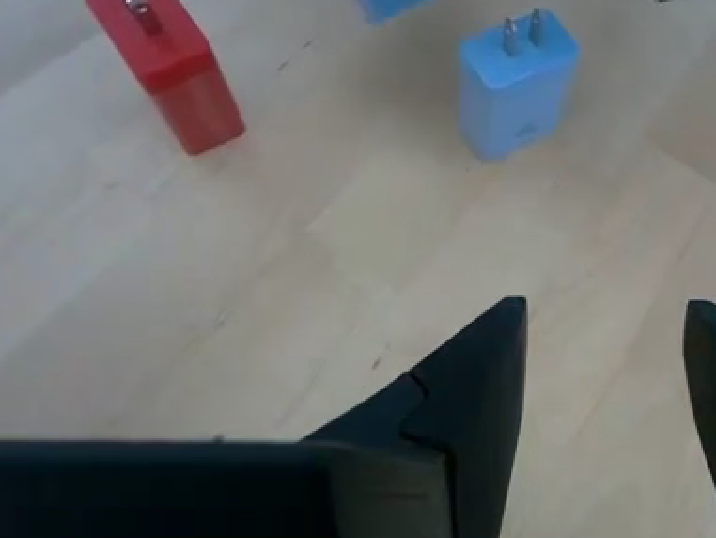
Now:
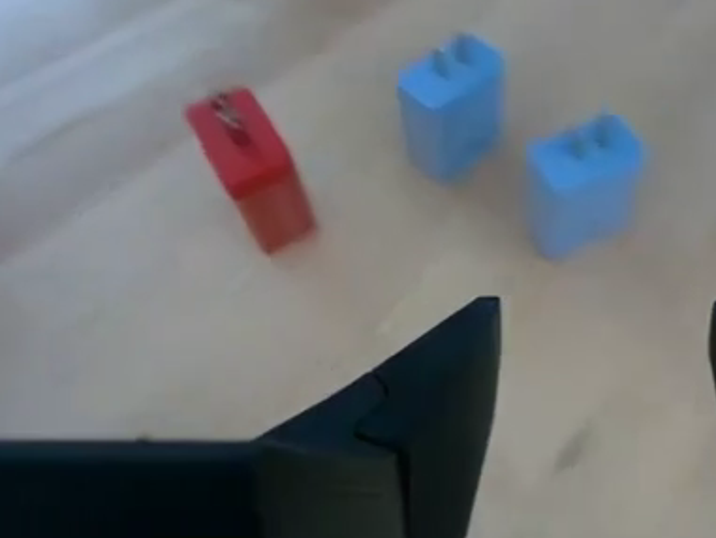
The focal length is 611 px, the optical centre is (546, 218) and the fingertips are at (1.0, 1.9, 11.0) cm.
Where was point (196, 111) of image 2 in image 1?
out of view
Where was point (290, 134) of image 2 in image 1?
[208, 22]
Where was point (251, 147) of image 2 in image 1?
[162, 37]
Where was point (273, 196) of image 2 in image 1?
[193, 91]
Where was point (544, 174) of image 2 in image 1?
[478, 73]
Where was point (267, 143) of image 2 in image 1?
[181, 32]
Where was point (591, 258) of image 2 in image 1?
[526, 159]
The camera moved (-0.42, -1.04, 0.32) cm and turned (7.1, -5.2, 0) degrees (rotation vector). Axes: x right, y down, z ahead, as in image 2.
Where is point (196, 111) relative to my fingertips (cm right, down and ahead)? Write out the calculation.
Same point in image 1: out of view, so can't triangulate
Depth ≈ 24.1 cm
Right of the camera ≈ -14.0 cm
Down from the camera ≈ -4.3 cm
Offset = (right, down, depth) − fingertips = (-14.0, -4.3, 24.1) − (1.0, 1.9, 11.0) = (-15.0, -6.2, 13.1) cm
Would closing now pinch that exact spot? no
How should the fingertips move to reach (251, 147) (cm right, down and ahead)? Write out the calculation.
Same point in image 1: (162, 37)
Lens distortion: small, but there's too little parallax to triangulate reliably
Depth ≈ 23.6 cm
Right of the camera = (x − centre x) × depth / focal length = (251 − 546) × 23.6 / 611 = -11.4 cm
Down from the camera = (y − centre y) × depth / focal length = (147 − 218) × 23.6 / 611 = -2.7 cm
Offset = (right, down, depth) − fingertips = (-11.4, -2.7, 23.6) − (1.0, 1.9, 11.0) = (-12.4, -4.6, 12.6) cm
Would closing now pinch that exact spot? no
